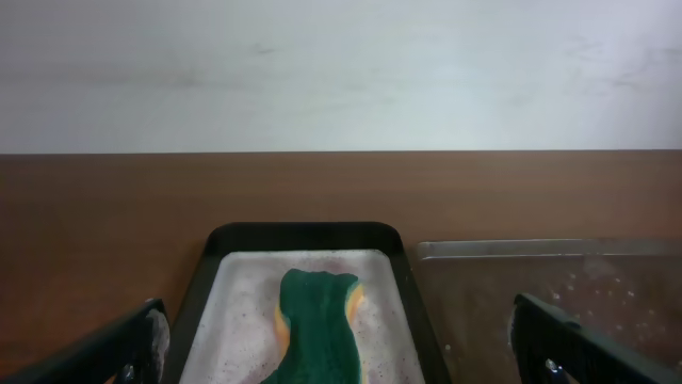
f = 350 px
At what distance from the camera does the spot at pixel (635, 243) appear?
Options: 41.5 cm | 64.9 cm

41.5 cm

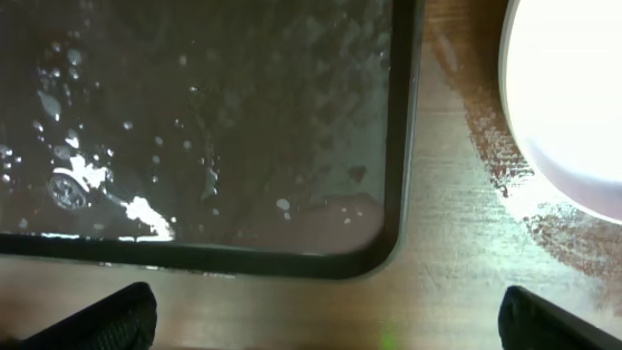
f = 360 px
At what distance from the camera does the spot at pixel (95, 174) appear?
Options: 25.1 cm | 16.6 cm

25.1 cm

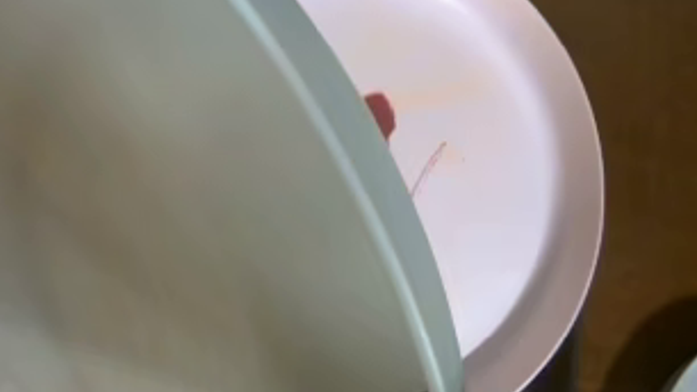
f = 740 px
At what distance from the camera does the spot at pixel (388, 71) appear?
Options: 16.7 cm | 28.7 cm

28.7 cm

